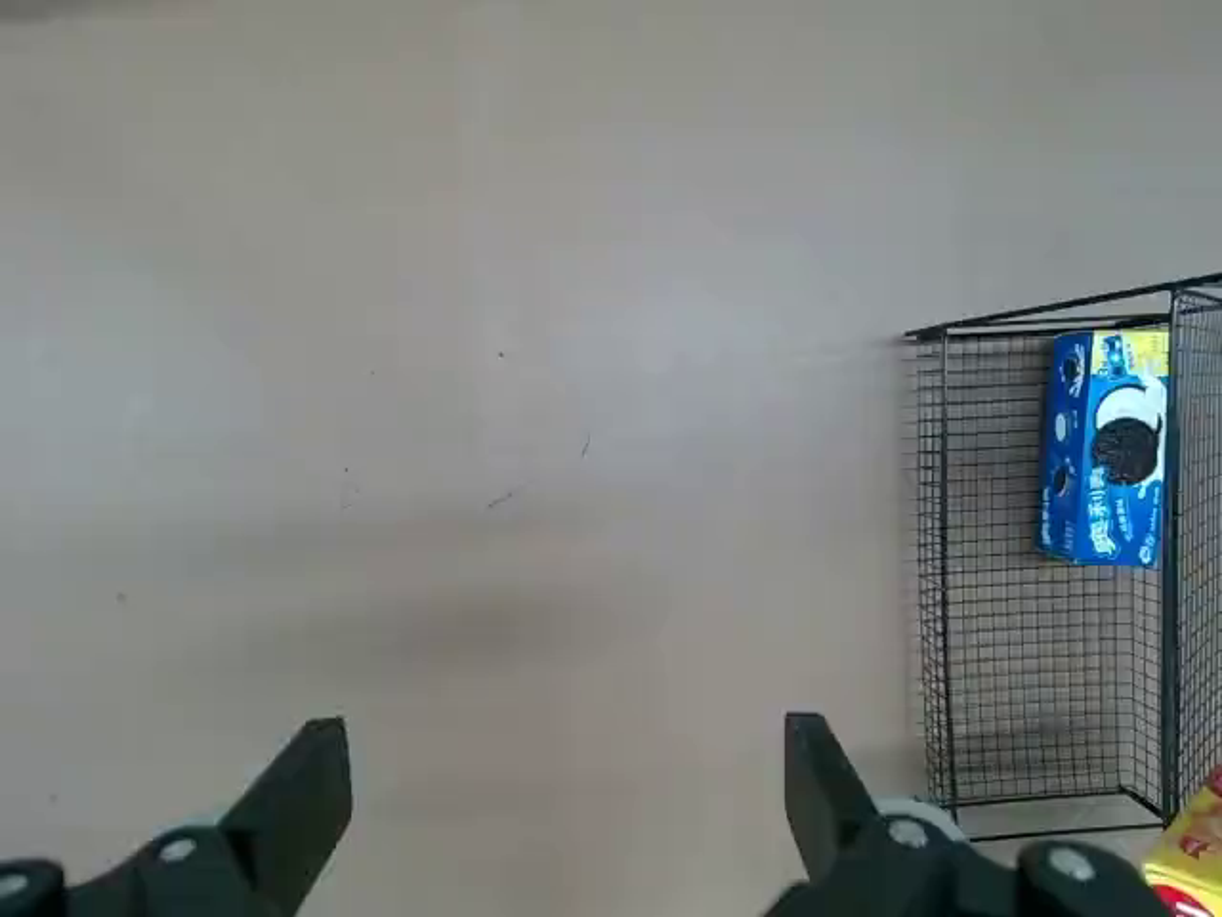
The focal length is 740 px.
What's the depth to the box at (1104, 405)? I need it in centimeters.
54 centimeters
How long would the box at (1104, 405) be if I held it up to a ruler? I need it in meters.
0.17 meters
